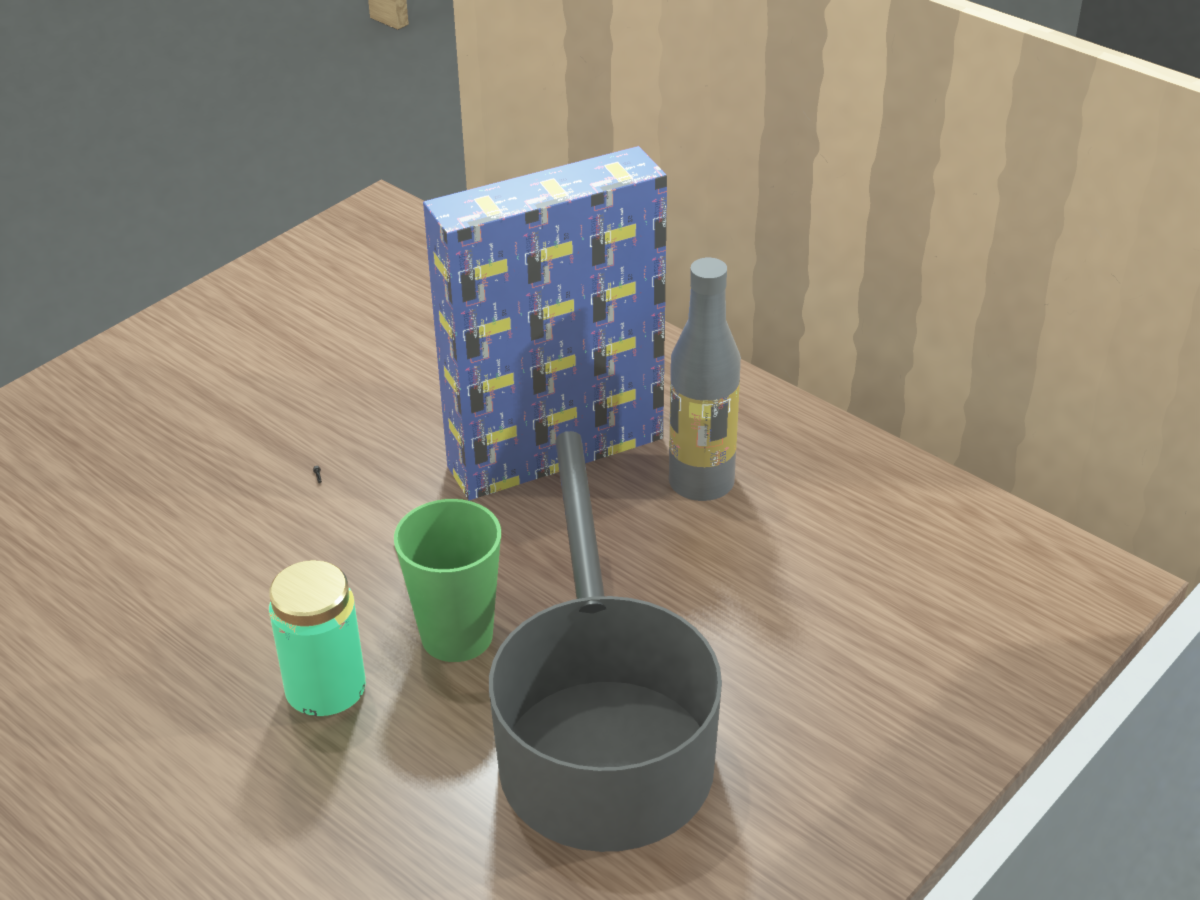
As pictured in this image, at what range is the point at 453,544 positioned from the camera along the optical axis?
55.27 inches

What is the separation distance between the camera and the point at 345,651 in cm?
132.2

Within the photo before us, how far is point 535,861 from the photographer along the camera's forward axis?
125.2 cm

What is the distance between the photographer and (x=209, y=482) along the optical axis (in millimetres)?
1575

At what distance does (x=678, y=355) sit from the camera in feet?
4.81

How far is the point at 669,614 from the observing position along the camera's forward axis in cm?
130.9

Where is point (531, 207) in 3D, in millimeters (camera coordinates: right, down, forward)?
(-55, -196, 1393)

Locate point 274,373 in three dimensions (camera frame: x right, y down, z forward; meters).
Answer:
(-0.320, -0.075, 1.697)

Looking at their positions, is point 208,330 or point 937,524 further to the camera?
point 208,330

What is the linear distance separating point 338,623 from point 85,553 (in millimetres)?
326

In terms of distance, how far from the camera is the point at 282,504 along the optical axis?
1550 mm

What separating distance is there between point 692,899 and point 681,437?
435 mm

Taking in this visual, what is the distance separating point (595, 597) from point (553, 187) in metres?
0.34

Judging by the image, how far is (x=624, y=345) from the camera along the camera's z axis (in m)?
1.52

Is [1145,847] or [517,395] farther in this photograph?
[517,395]

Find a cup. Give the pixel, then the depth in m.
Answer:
(451,594), 1.338 m

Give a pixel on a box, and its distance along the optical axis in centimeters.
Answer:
(549,316), 146.4 centimeters

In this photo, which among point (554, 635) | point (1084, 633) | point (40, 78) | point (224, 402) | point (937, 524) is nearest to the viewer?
point (554, 635)

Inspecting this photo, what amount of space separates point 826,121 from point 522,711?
0.67m
